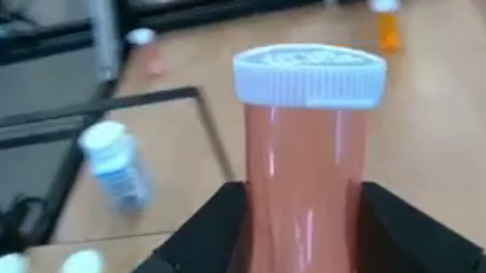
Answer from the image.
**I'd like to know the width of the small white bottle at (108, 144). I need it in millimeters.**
Just about 43 mm.

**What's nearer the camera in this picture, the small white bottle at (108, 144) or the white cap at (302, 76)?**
The white cap is closer.

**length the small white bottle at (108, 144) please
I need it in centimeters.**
I'd put the small white bottle at (108, 144) at 9.3 cm.

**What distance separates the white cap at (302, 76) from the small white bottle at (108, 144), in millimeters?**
Looks like 434 mm.

